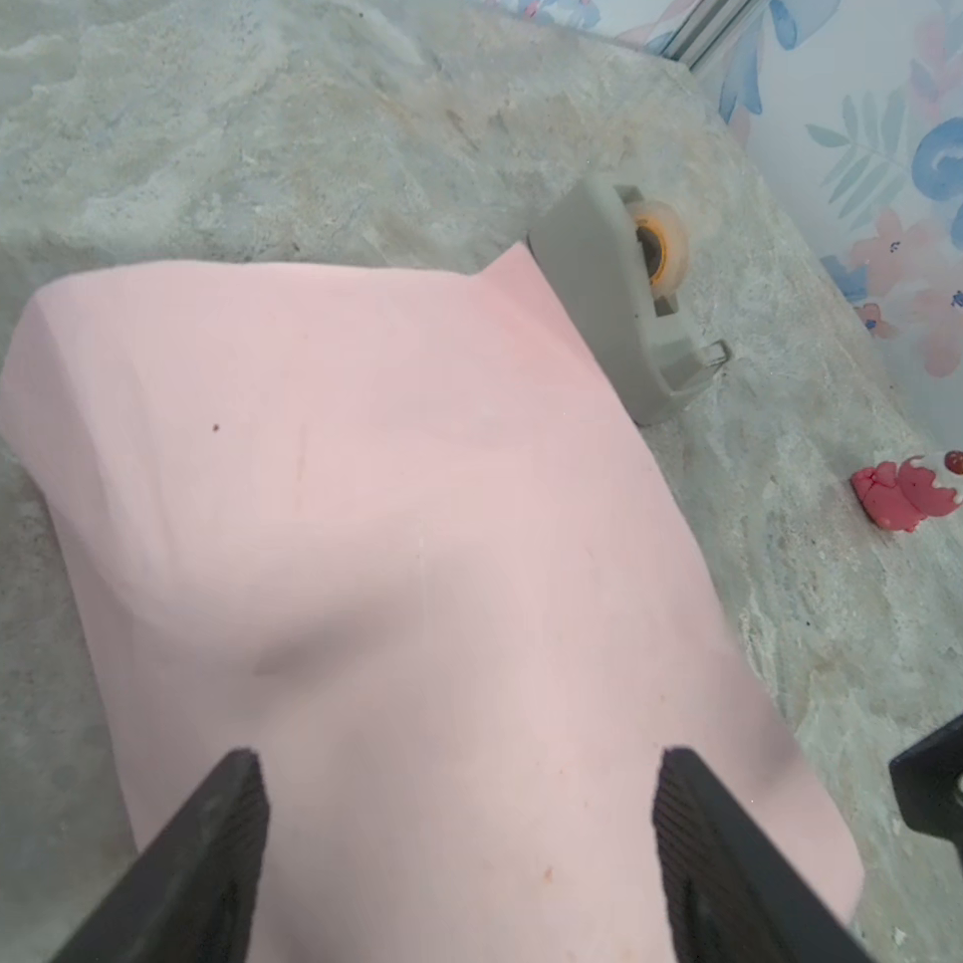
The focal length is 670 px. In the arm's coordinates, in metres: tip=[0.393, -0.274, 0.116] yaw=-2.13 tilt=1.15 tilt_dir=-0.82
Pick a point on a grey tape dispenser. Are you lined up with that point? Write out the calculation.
Grey tape dispenser: pixel (613, 305)
Where the gripper would land if lowered straight down: (303, 828)
Gap right in the picture ≈ 0.138 m
Gap up in the picture ≈ 0.217 m
Picture right, in the arm's axes = (cos(yaw), sin(yaw)) = (cos(-2.13), sin(-2.13)) = (-0.531, -0.848)
Picture up, in the arm's axes = (-sin(yaw), cos(yaw)) = (0.848, -0.531)
Move = gap right * picture right + gap up * picture up = 0.138 * (-0.531, -0.848) + 0.217 * (0.848, -0.531) = (0.111, -0.232) m
Goal = tip + move = (0.393, -0.274) + (0.111, -0.232) = (0.504, -0.506) m
Distance to move = sqrt(0.111^2 + (-0.232)^2) = 0.257 m
Lined up (within 0.02 m)? 0.257 >= 0.02, so no
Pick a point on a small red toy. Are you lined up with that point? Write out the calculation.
Small red toy: pixel (914, 489)
Where the gripper would land if lowered straight down: (303, 828)
Gap right in the picture ≈ 0.361 m
Gap up in the picture ≈ 0.177 m
Picture right, in the arm's axes = (cos(yaw), sin(yaw)) = (cos(-2.13), sin(-2.13)) = (-0.531, -0.848)
Picture up, in the arm's axes = (-sin(yaw), cos(yaw)) = (0.848, -0.531)
Move = gap right * picture right + gap up * picture up = 0.361 * (-0.531, -0.848) + 0.177 * (0.848, -0.531) = (-0.042, -0.400) m
Goal = tip + move = (0.393, -0.274) + (-0.042, -0.400) = (0.351, -0.674) m
Distance to move = sqrt((-0.042)^2 + (-0.400)^2) = 0.402 m
Lined up (within 0.02 m)? 0.402 >= 0.02, so no
